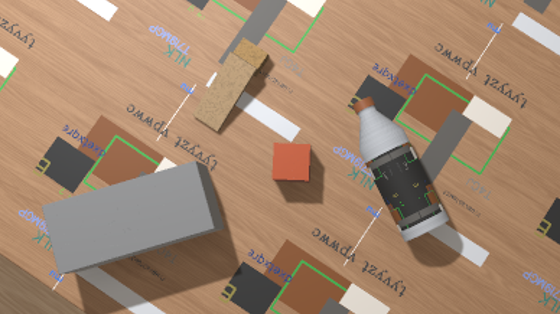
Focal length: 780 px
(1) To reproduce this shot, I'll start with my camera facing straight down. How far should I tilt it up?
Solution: ~7 degrees.
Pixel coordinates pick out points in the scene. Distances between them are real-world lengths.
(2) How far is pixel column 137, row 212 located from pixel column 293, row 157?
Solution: ~21.9 cm.
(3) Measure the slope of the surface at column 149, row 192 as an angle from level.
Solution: ~0 degrees.
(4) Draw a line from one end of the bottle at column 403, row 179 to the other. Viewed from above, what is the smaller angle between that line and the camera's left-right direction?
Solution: ~64 degrees.
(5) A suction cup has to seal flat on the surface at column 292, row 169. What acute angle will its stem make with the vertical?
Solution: ~0 degrees.
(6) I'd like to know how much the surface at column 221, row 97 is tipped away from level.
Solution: ~15 degrees.
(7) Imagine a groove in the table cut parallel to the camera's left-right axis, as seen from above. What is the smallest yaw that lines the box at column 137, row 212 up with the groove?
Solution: ~16 degrees.
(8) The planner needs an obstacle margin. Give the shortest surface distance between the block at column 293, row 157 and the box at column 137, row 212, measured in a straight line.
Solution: ~8.7 cm.
